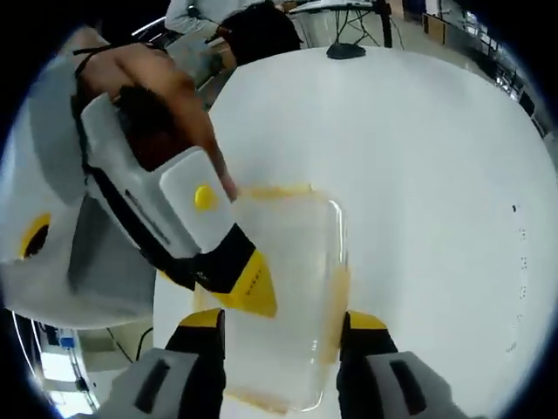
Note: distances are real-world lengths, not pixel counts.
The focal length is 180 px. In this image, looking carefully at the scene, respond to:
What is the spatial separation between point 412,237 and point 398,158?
0.102 metres

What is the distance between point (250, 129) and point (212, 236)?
27.5cm

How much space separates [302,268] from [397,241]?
0.350 feet

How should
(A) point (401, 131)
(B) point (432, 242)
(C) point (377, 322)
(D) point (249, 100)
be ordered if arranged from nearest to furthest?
(C) point (377, 322)
(B) point (432, 242)
(A) point (401, 131)
(D) point (249, 100)

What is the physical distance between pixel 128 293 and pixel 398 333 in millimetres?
401

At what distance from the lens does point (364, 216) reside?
0.184 m

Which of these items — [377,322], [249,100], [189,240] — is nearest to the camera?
[189,240]

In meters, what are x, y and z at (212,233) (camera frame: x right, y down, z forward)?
(-0.025, 0.004, 0.065)

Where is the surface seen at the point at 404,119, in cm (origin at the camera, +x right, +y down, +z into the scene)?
(19.0, -15.7, 19.8)

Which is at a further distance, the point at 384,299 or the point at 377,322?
the point at 384,299

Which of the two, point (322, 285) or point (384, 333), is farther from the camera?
point (322, 285)

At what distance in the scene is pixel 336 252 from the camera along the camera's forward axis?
183 millimetres

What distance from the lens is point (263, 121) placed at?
0.919 feet

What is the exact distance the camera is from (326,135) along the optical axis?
231 mm

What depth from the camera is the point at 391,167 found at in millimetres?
188

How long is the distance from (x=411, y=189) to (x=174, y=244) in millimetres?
227

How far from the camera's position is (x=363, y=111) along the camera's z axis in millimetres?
225

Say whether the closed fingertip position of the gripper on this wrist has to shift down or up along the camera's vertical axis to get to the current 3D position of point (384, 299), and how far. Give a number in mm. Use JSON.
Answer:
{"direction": "down", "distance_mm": 22}

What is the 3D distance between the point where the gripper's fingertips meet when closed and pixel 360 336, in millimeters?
63

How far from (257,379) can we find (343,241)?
0.196 metres

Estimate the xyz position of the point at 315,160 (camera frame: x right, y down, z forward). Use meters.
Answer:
(0.045, -0.080, 0.224)

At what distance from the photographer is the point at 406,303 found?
0.463 ft

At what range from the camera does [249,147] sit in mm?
270

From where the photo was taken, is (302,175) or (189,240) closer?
(189,240)

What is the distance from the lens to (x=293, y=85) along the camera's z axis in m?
0.294

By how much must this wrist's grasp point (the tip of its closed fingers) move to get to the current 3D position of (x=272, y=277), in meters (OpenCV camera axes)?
(-0.019, 0.005, 0.070)

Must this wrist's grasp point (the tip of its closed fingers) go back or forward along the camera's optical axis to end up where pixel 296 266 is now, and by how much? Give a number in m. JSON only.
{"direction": "forward", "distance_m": 0.065}
